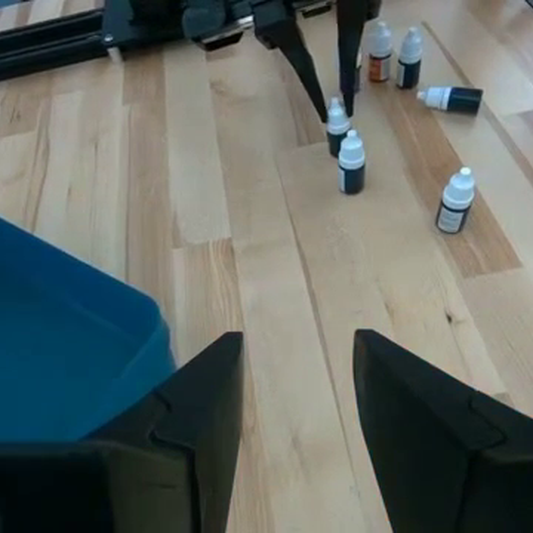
Operator: If the white-capped bottle @ (351, 160) is towed to the left on screen, is it being pulled toward the small whitish food coloring bottle @ (459, 190)?
(A) yes (B) no
Robot: B
Operator: From the camera, which is not to the right of the other, the small whitish food coloring bottle @ (459, 190) or the white-capped bottle @ (351, 160)?
(A) the small whitish food coloring bottle (B) the white-capped bottle
Robot: B
